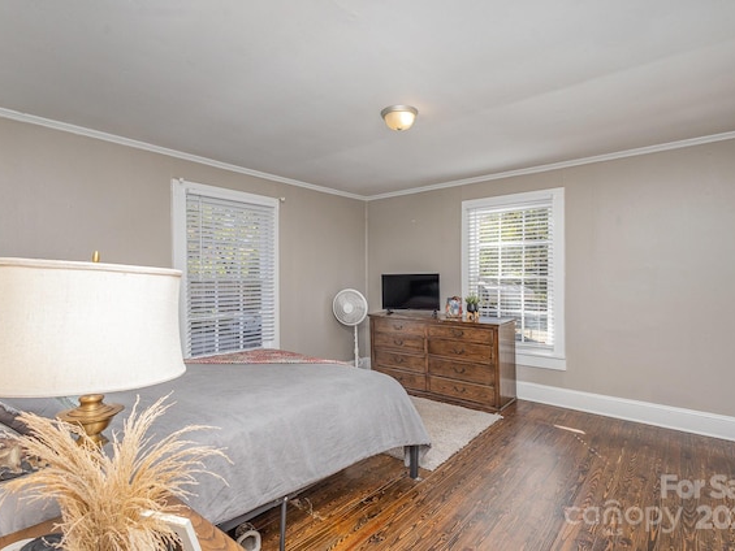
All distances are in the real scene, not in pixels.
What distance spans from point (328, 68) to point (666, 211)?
3094 millimetres

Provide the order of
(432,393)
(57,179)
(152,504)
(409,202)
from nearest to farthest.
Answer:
(152,504) < (57,179) < (432,393) < (409,202)

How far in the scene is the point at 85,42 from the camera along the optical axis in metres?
1.89

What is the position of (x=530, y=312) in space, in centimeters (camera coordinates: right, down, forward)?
(175, 40, 412)

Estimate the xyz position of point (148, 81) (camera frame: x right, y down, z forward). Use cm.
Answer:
(-125, -111, 227)

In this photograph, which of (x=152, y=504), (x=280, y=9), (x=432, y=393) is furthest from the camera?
(x=432, y=393)

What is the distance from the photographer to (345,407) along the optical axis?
7.16 ft

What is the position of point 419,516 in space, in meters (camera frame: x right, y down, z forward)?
(0.29, 1.34, 2.16)

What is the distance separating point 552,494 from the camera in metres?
2.34

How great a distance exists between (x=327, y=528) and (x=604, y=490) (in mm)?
1693

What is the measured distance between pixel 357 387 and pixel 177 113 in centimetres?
221

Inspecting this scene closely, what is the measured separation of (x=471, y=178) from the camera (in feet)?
14.6

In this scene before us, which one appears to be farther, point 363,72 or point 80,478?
point 363,72

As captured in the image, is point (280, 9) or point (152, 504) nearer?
point (152, 504)

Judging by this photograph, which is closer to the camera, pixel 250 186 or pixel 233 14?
pixel 233 14

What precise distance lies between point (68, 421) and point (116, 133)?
2.90 metres

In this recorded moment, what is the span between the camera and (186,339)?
367 cm

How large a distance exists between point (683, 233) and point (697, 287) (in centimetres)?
47

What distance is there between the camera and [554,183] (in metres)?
3.88

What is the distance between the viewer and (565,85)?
2.25 m

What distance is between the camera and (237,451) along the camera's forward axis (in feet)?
5.46

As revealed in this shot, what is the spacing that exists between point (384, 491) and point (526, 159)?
3.11 meters

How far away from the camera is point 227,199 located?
3.97 m
